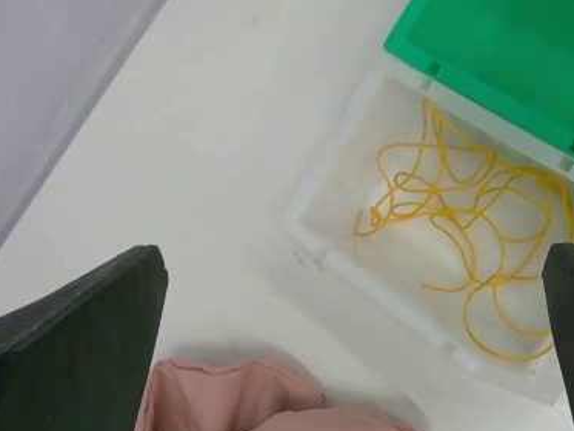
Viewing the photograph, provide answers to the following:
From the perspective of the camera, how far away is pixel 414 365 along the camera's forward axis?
0.428m

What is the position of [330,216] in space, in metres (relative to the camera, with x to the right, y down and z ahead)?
(0.027, 0.000, 0.403)

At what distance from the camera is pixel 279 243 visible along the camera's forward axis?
48.6 centimetres

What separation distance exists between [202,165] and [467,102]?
24.2 centimetres

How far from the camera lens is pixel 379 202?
44.2 cm

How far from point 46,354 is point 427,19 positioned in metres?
0.323

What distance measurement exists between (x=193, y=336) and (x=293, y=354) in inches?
3.39

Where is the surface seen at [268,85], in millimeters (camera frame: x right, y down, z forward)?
(-13, -98, 501)

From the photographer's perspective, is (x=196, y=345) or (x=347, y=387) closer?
(x=347, y=387)

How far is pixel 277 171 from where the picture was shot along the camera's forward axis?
49.2 cm

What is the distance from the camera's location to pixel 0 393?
3.41 inches

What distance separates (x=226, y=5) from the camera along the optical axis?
52.8cm

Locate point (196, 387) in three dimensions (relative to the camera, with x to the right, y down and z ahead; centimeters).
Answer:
(-6.1, 11.7, 47.5)

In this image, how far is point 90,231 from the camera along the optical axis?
578mm

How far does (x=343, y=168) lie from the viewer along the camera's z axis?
0.391 m

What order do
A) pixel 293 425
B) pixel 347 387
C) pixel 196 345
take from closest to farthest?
pixel 293 425 → pixel 347 387 → pixel 196 345

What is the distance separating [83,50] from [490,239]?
0.375m

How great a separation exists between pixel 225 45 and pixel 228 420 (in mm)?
279

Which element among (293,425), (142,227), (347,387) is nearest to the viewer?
(293,425)

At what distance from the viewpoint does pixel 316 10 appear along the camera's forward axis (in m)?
0.487

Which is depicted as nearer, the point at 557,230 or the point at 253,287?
the point at 557,230

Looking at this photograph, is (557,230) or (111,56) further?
(111,56)
